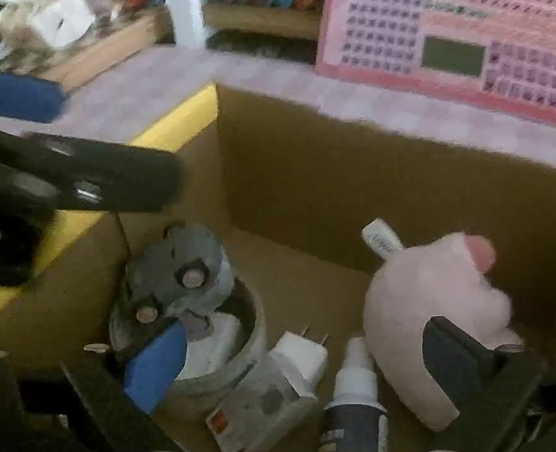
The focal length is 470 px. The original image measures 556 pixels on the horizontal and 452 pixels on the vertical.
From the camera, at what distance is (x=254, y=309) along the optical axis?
0.24 metres

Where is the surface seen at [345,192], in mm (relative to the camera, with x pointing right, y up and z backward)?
(39, 19, -276)

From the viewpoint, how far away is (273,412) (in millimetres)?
213

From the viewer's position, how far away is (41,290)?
20.5cm

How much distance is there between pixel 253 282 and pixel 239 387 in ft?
0.32

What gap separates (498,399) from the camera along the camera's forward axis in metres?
0.07

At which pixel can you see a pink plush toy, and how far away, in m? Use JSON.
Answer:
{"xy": [433, 297], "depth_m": 0.209}

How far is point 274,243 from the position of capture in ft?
1.12

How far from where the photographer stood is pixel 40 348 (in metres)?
0.21

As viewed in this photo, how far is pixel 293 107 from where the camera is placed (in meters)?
0.26

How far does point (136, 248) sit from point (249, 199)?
0.09 meters

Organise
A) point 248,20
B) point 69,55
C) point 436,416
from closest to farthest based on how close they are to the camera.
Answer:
point 436,416, point 69,55, point 248,20

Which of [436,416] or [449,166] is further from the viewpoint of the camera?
[449,166]

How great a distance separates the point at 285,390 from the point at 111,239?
4.59 inches

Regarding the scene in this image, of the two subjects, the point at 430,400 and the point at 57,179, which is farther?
the point at 430,400

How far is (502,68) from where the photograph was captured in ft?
1.49

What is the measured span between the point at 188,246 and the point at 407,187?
4.69 inches

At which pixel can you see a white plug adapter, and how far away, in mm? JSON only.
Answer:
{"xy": [280, 380], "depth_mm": 220}

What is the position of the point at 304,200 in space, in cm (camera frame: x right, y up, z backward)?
(1.6, 1.6, -29.8)

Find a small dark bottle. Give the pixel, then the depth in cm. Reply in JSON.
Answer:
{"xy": [357, 399], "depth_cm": 21.9}

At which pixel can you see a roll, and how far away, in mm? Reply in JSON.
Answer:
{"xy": [184, 285], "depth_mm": 229}
